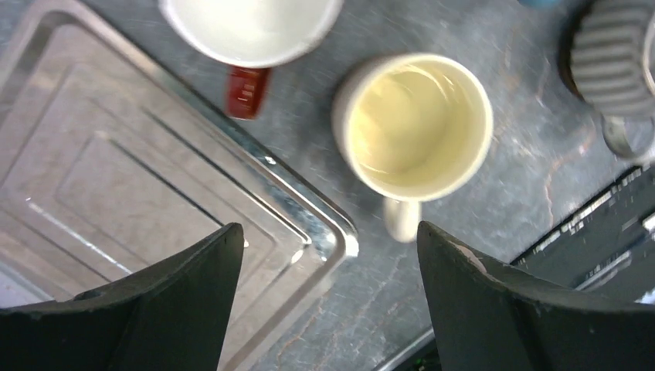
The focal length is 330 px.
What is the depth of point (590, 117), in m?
0.291
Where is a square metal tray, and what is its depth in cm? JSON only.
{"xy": [116, 178], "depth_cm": 31.5}
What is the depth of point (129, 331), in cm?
6.5
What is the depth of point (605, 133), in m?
0.264
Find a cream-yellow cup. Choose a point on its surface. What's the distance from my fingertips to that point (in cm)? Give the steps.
Where the fingertips would meet: pixel (328, 228), depth ≈ 14.9 cm
Cream-yellow cup: pixel (417, 124), depth ≈ 28.8 cm
Ahead = object depth - fingertip depth = 28.8 - 14.9 = 13.9 cm
Right of the fingertips ≈ 7.5 cm
Down from the fingertips ≈ -7.3 cm
Total distance = √(ahead² + right² + down²) = √(13.9² + 7.5² + (-7.3)²) = 17.4 cm
